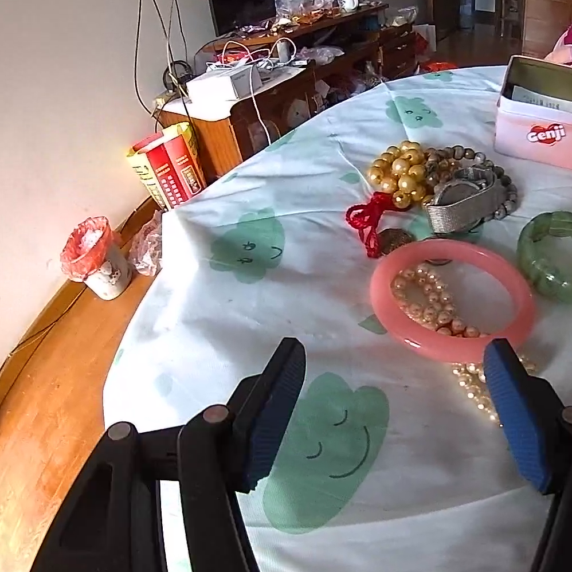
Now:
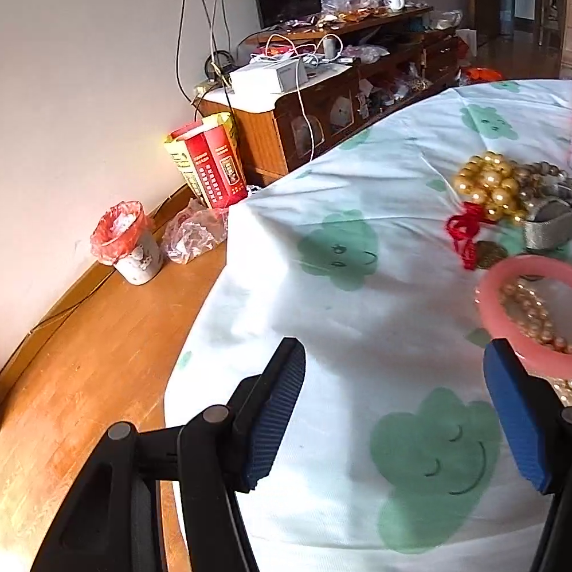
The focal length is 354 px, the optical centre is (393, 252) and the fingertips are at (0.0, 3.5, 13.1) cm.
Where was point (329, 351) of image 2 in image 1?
[226, 339]
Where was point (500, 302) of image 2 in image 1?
[396, 288]
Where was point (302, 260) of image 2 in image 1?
[212, 258]
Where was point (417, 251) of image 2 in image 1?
[322, 243]
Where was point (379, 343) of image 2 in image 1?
[272, 331]
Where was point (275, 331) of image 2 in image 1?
[184, 324]
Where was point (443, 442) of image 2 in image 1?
[328, 425]
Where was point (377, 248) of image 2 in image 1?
[283, 242]
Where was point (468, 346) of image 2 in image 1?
[361, 332]
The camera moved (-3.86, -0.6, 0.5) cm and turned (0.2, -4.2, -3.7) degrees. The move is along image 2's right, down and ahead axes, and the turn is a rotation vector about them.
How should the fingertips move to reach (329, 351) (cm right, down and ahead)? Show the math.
In image 1: (226, 339)
Lens distortion: too large to triangulate
Depth by eye ≈ 14.2 cm
Right of the camera ≈ -2.7 cm
Down from the camera ≈ 4.1 cm
Offset = (right, down, depth) - fingertips = (-2.7, 4.1, 14.2) - (0.0, 3.5, 13.1) = (-2.7, 0.6, 1.1) cm
Between the fingers? maybe
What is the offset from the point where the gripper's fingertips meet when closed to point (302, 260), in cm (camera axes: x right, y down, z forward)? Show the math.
In image 1: (212, 258)
Lens distortion: too large to triangulate
Depth by eye ≈ 17.4 cm
Right of the camera = (x - centre x) · depth / focal length = (302 - 393) · 17.4 / 354 = -4.5 cm
Down from the camera = (y - centre y) · depth / focal length = (260 - 252) · 17.4 / 354 = 0.4 cm
Offset = (right, down, depth) - fingertips = (-4.5, 0.4, 17.4) - (0.0, 3.5, 13.1) = (-4.5, -3.1, 4.3) cm
Between the fingers? no
